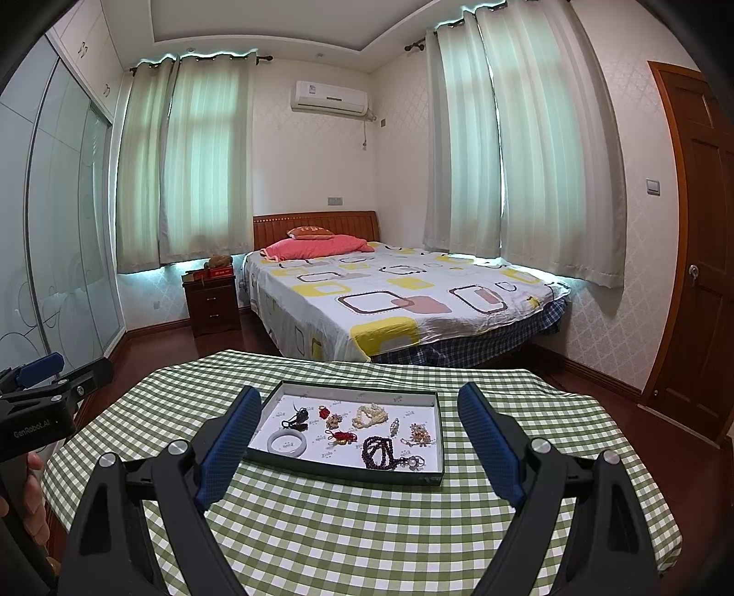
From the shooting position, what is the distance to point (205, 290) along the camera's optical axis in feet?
6.870

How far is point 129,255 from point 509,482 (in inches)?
111.59

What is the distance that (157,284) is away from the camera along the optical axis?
216.2cm

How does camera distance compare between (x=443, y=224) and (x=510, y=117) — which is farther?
(x=443, y=224)

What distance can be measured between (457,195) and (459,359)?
1.456 m

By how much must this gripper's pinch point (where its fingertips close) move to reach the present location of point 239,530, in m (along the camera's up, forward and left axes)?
(-0.255, 0.145, 0.162)

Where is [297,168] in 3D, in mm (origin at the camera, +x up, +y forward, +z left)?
(1515, 2572, 612)

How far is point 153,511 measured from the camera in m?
0.262

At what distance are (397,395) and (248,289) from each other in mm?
1963

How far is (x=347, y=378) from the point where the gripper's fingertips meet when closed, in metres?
0.573

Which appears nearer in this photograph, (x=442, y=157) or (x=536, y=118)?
(x=536, y=118)

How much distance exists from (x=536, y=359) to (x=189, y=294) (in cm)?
268.6

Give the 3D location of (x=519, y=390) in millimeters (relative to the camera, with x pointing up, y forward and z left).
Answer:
(-184, 590, -397)

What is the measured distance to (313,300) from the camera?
40.93 inches

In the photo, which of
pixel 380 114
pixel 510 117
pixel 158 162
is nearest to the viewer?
pixel 510 117

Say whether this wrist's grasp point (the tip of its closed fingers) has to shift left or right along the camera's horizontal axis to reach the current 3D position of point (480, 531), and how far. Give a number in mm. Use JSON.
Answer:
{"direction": "right", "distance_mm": 163}

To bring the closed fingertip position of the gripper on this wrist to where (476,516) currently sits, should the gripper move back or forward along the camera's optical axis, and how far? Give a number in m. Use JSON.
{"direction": "forward", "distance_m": 0.160}

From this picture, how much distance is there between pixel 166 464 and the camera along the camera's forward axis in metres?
0.061

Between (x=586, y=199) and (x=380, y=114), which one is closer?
(x=586, y=199)

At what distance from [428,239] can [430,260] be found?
0.443m

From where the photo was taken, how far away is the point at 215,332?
7.341 ft

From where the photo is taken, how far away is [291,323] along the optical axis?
3.902 ft

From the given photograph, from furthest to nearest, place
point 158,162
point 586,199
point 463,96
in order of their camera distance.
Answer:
point 158,162, point 463,96, point 586,199

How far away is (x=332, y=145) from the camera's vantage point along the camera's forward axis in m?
2.653

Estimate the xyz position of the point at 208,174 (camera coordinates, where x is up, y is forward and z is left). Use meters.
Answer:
(1.294, 2.081, 1.360)

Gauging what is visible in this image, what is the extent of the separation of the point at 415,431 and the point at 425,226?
2203 mm

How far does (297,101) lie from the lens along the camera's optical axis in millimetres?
2191
